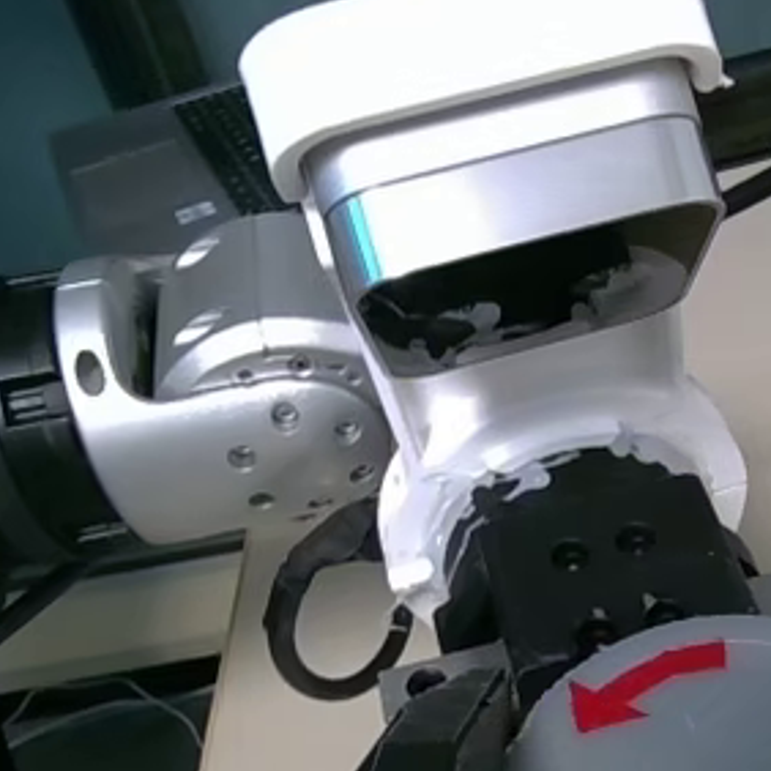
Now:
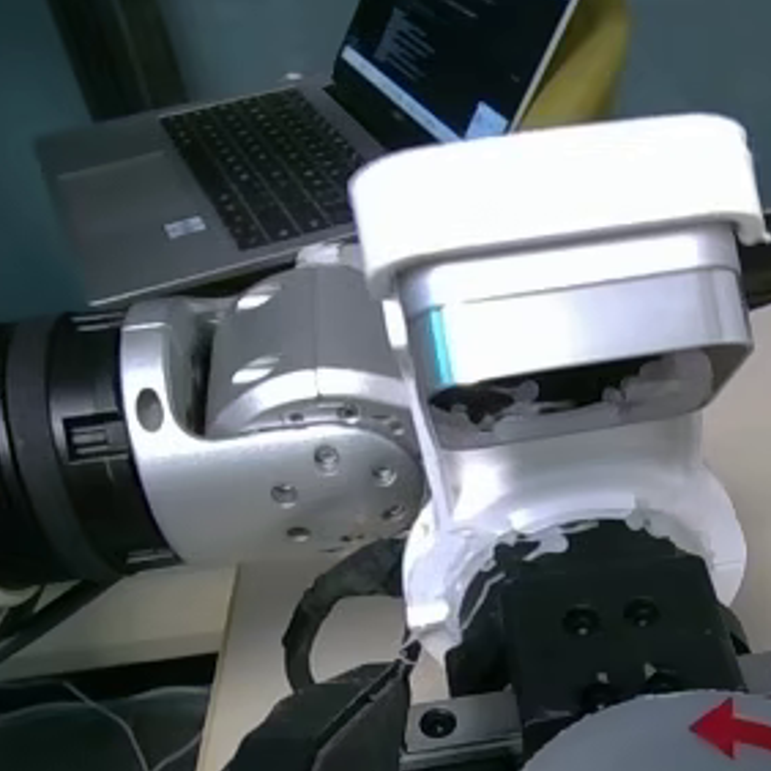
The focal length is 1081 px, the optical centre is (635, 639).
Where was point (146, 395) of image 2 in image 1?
[85, 357]
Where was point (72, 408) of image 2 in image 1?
[6, 371]
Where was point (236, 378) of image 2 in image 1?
[180, 337]
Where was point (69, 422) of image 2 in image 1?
[4, 386]
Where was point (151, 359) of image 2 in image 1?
[89, 319]
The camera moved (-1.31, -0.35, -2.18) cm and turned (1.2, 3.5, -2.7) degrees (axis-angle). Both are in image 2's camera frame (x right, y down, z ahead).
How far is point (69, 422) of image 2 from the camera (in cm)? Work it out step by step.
Match in image 1: (4, 386)
Lens distortion: too large to triangulate
Depth ≈ 19.4 cm
